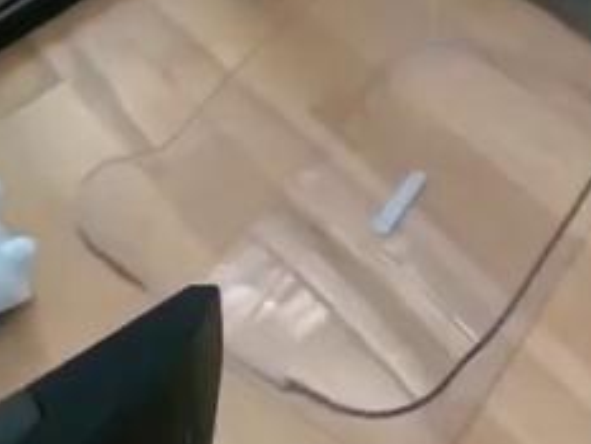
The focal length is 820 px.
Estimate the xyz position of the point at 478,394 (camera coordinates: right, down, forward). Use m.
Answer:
(0.082, 0.077, 0.366)

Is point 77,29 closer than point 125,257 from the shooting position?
No

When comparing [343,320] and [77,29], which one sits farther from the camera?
[77,29]

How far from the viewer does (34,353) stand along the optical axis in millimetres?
423

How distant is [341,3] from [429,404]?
10.44 inches

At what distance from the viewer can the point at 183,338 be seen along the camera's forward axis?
9.1cm

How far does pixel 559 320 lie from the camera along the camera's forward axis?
0.38m

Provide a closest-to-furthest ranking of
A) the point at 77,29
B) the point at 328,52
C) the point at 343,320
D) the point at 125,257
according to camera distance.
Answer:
the point at 343,320 < the point at 125,257 < the point at 328,52 < the point at 77,29

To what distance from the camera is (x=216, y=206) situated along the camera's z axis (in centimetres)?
44.9

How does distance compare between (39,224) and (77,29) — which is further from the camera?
(77,29)

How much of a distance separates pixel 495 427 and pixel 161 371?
0.30 meters

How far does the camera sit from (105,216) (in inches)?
18.16

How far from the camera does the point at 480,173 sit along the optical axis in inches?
16.79

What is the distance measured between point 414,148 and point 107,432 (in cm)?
38.6

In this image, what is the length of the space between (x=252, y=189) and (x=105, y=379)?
1.219ft

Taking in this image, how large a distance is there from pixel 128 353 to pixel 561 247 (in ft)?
1.13

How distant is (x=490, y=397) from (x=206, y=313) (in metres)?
0.29

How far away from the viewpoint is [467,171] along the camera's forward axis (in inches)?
16.85

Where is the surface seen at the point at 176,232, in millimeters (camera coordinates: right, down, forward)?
(-63, 5, 446)

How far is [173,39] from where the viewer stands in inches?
20.75

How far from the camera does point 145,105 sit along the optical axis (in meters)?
0.50

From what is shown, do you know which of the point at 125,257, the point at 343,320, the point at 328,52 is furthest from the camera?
the point at 328,52

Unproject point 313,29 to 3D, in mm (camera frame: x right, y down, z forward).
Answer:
(11, -119, 507)
